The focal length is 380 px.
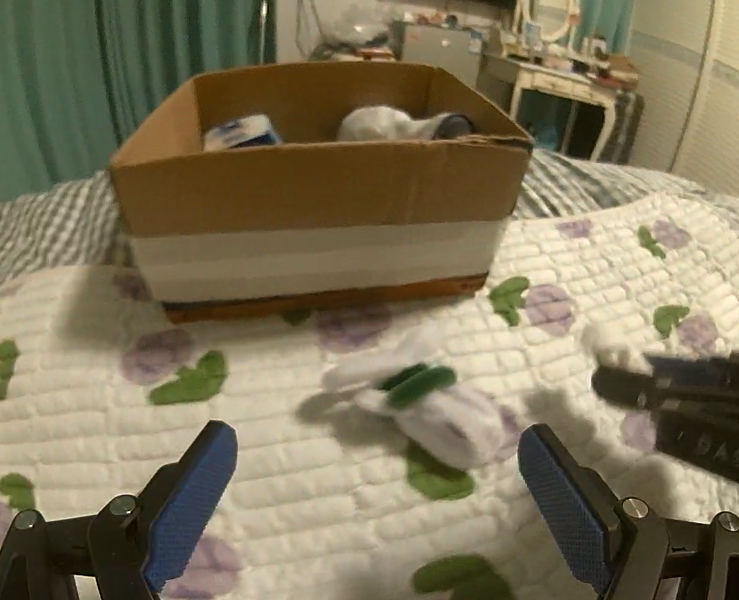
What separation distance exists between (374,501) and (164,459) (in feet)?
0.34

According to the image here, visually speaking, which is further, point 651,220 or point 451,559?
point 651,220

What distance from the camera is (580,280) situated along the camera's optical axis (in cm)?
26.8

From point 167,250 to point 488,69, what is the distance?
81.21 inches

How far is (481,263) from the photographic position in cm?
22.3

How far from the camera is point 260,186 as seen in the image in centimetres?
15.6

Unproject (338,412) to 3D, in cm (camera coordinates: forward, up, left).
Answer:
(18.5, -5.6, 1.5)

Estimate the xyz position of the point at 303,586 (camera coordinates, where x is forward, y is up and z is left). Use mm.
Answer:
(126, -120, 28)

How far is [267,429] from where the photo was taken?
0.572 feet

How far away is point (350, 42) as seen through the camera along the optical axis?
136.2 centimetres

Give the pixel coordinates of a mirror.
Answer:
[552, 5]

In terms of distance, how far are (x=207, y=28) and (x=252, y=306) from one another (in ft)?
6.25

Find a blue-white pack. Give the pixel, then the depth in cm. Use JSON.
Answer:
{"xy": [241, 133], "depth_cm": 24.8}

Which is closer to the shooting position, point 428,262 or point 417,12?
point 428,262

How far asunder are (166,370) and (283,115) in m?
0.23

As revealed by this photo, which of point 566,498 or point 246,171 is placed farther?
point 246,171

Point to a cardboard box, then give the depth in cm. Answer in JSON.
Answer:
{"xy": [316, 198], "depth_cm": 16.6}

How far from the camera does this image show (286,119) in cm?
29.8

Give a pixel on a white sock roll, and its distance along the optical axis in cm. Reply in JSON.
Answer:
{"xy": [378, 123], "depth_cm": 27.0}

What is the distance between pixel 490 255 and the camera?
8.69 inches

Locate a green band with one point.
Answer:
(421,385)

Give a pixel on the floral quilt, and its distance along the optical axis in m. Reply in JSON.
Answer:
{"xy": [285, 527], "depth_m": 0.146}

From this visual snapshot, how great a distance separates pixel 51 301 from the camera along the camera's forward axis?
7.77 inches
